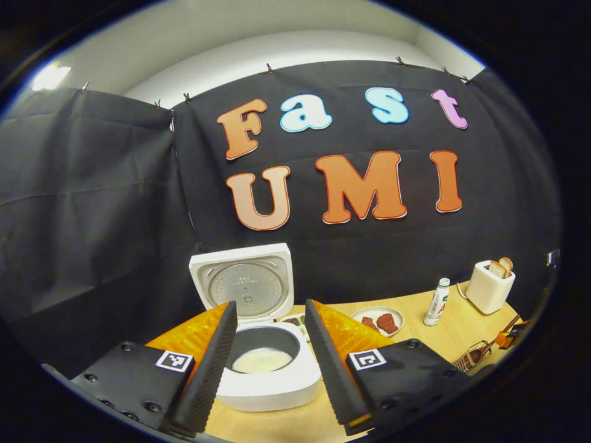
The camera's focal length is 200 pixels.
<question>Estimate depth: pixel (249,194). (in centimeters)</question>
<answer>97.2cm.</answer>
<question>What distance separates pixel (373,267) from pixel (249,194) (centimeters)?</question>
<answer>71.7cm.</answer>
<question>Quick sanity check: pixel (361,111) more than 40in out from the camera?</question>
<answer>No.</answer>
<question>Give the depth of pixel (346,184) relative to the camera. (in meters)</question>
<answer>0.795m.</answer>
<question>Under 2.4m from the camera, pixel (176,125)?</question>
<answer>Yes.</answer>
